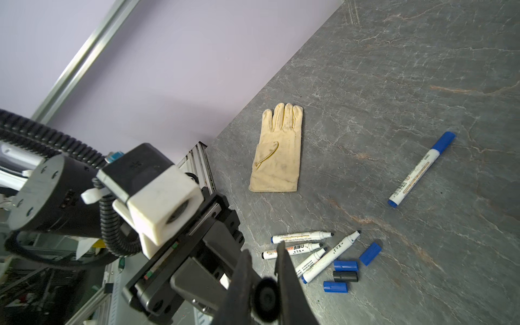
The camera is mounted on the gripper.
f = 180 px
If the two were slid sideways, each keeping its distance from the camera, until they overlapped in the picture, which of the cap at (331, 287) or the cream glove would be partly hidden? the cream glove
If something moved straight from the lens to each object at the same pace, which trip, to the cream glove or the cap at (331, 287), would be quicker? the cap
